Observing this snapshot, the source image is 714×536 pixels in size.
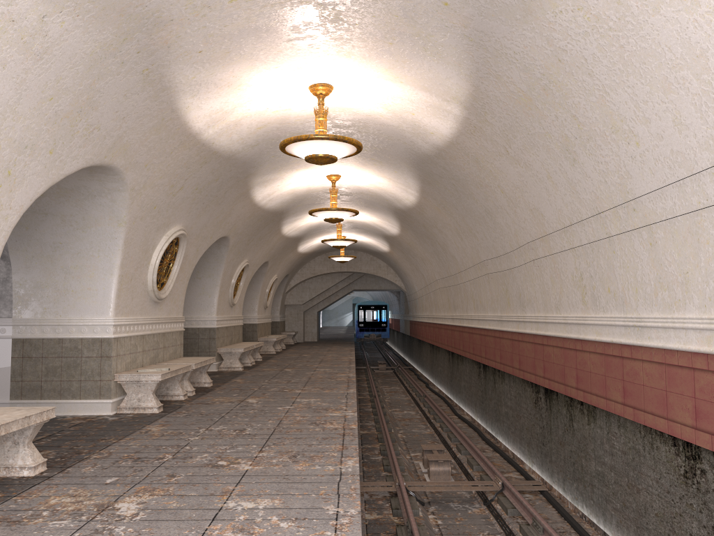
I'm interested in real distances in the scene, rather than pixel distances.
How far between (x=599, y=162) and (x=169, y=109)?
4.39 metres

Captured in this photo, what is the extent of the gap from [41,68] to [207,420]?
4.35 meters

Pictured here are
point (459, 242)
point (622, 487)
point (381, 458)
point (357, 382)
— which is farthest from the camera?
point (357, 382)

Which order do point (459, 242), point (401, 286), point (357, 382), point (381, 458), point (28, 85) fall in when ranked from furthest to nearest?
point (401, 286) → point (357, 382) → point (459, 242) → point (381, 458) → point (28, 85)

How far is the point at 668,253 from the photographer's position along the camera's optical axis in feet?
15.6

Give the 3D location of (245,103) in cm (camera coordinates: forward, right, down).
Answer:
(755, -136, -201)

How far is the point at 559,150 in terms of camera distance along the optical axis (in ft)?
19.4

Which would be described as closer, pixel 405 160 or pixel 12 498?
pixel 12 498

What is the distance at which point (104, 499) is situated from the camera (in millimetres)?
4244

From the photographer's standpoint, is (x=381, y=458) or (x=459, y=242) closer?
(x=381, y=458)

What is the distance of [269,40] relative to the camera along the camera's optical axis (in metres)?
6.12

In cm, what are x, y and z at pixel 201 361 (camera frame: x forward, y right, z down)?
(1012, -254, 152)

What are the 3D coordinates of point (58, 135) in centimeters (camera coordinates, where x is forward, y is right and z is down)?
(543, -262, -116)

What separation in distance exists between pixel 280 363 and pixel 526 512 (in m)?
9.85

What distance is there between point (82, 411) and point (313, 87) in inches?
196

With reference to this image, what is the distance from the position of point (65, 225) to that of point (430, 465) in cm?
588

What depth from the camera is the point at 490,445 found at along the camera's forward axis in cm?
1051

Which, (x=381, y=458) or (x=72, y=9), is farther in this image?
(x=381, y=458)

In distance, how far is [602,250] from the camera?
5972mm

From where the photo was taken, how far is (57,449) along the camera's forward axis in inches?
229

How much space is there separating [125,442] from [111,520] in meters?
2.46

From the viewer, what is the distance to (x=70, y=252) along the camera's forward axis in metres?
7.89

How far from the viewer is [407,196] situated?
12508mm
